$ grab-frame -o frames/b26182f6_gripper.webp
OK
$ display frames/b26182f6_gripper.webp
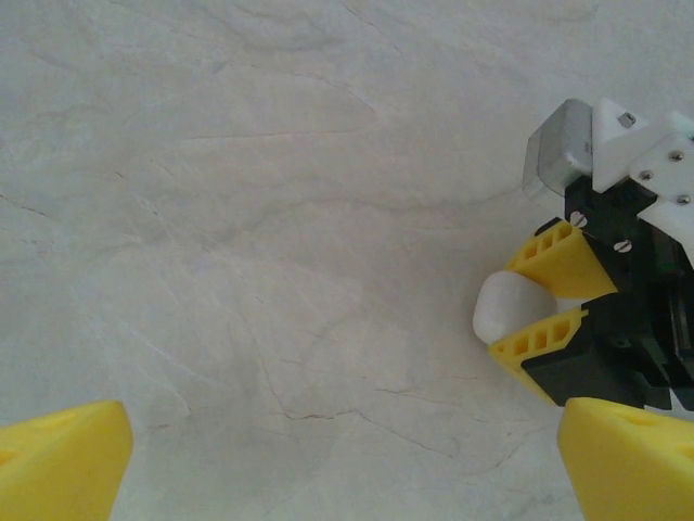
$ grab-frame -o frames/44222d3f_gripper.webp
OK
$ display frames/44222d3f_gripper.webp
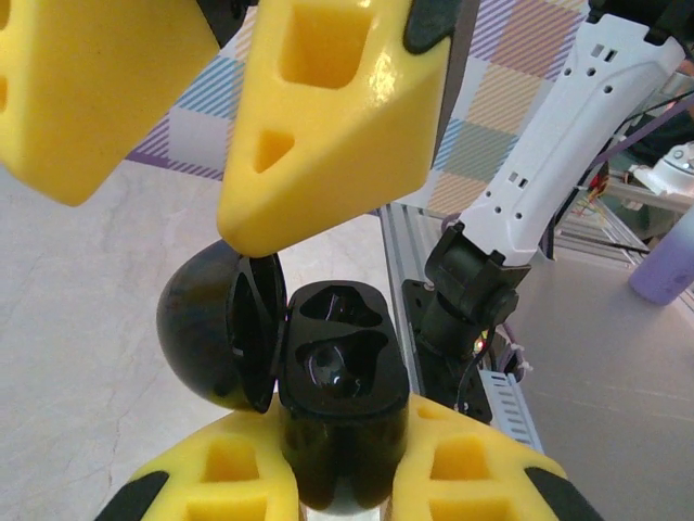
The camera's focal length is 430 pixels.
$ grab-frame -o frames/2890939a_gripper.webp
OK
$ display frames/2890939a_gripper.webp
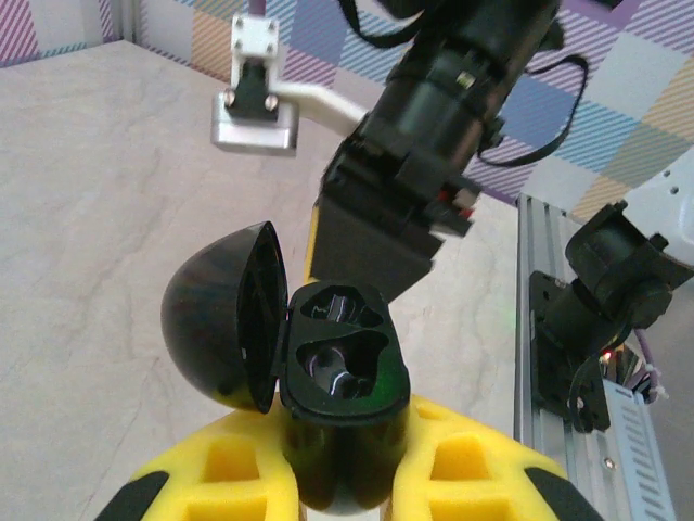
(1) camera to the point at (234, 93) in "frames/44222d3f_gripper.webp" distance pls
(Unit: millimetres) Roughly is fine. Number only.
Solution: 627
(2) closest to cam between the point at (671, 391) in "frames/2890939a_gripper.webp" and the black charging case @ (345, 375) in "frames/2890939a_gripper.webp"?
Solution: black charging case @ (345, 375) in "frames/2890939a_gripper.webp"
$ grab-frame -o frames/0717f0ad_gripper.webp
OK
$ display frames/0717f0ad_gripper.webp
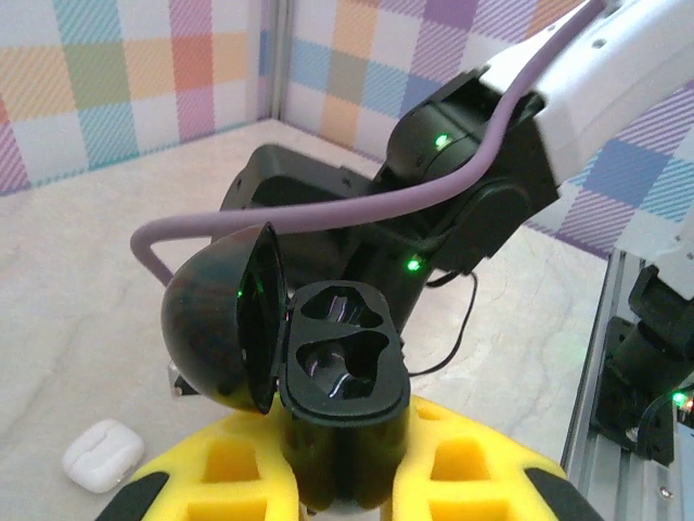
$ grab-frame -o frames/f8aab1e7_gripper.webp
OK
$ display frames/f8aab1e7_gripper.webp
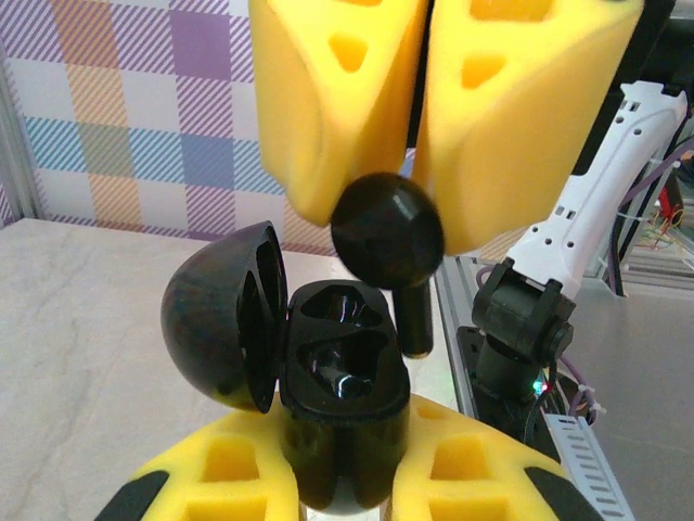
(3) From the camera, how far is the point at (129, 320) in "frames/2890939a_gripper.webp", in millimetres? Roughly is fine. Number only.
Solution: 330
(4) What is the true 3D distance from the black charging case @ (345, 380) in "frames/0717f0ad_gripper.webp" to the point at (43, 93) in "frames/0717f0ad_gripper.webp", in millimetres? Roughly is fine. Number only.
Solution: 687
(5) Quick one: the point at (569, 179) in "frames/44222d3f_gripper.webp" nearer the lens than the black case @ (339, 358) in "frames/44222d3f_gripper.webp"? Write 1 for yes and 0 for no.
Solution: 0
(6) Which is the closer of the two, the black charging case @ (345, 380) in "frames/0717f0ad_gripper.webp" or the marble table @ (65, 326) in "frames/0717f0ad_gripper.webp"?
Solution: black charging case
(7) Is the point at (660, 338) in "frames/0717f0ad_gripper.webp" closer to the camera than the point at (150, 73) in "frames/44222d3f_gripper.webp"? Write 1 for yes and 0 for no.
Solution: 0
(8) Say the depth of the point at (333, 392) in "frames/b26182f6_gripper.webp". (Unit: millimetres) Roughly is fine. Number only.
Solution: 221
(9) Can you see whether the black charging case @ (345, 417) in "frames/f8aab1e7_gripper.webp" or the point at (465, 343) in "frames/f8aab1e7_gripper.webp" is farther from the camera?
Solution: point at (465, 343) in "frames/f8aab1e7_gripper.webp"
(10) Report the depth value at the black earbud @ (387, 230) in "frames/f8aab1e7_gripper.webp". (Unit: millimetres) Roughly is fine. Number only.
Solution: 49
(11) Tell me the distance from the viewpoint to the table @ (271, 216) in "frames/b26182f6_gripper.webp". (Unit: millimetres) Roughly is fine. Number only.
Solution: 238
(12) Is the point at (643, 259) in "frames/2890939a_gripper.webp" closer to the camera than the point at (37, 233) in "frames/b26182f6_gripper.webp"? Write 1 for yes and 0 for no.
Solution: 0
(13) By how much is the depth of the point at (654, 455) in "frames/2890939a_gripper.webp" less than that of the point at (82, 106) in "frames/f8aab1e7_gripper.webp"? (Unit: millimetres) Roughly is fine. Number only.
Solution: 314
